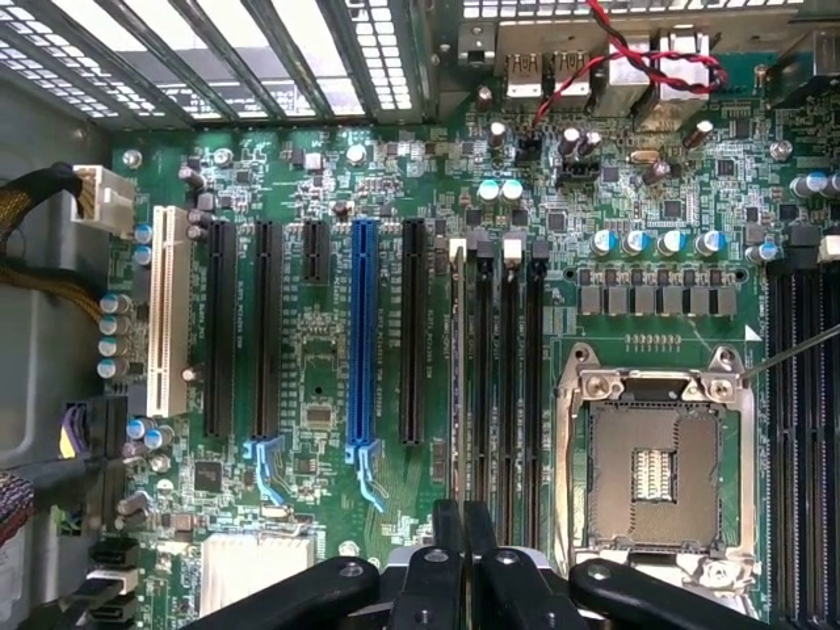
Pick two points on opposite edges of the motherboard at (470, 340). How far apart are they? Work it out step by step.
True size ≈ 28.1 cm
Endpoints: (106, 347), (805, 335)
Size in the image = √((805 − 106)² + (347 − 335)²) = 699 px
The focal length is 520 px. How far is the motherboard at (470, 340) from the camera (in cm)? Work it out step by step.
Depth = focal length × true size ÷ size in the image = 520 × 28.1 ÷ 699 = 20.9 cm
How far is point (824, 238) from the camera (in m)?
0.18
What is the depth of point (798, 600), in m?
0.20
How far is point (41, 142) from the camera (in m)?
0.20
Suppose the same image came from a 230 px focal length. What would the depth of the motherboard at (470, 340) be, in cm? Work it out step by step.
Depth = focal length × true size ÷ size in the image = 230 × 28.1 ÷ 699 = 9.2 cm
